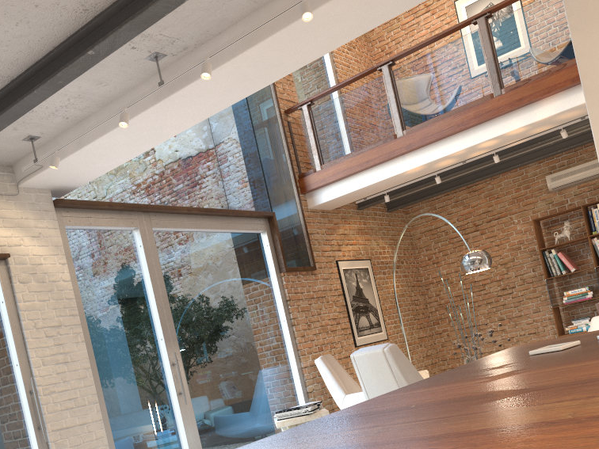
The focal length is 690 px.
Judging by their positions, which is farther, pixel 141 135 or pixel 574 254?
pixel 574 254

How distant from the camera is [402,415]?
111cm

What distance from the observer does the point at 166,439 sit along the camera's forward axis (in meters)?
6.13

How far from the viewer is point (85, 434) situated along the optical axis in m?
5.35

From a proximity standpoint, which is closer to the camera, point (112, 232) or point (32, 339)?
point (32, 339)

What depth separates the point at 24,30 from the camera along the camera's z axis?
12.7ft

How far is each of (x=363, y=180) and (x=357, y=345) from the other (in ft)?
7.04

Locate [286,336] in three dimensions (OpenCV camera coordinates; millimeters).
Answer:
(-152, 1309, 8049)

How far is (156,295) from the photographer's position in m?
6.52

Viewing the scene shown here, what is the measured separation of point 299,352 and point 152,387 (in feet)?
7.54

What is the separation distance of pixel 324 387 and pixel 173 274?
252 cm

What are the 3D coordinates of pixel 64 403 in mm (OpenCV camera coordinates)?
(-1871, 1402, 5296)

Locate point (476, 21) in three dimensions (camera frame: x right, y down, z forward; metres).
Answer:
(1.86, -2.08, 7.89)

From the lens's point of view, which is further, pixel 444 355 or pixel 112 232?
pixel 444 355

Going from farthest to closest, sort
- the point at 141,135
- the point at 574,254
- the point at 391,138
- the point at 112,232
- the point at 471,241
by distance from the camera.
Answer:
the point at 471,241 → the point at 574,254 → the point at 391,138 → the point at 112,232 → the point at 141,135

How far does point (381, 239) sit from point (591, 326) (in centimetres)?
362

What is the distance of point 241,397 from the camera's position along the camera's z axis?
23.3ft

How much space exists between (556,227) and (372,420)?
31.7 ft

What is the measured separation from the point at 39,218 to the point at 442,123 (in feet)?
14.6

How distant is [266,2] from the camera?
4.23 m

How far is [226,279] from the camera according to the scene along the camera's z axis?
7.50 metres

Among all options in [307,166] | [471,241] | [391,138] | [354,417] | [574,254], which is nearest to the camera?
[354,417]

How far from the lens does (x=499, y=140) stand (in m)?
7.94
